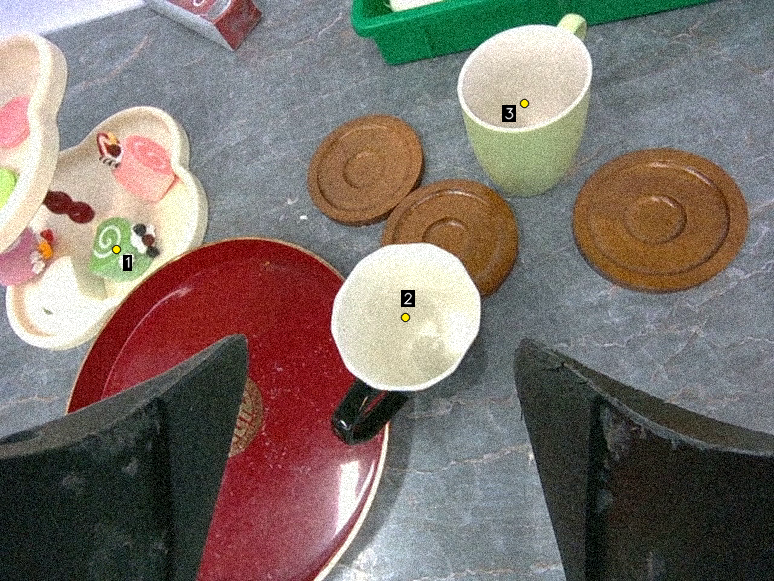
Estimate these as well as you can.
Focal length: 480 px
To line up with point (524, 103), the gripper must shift right.
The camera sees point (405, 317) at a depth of 27 centimetres.
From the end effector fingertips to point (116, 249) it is 39 centimetres.
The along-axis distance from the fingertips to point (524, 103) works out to 25 centimetres.
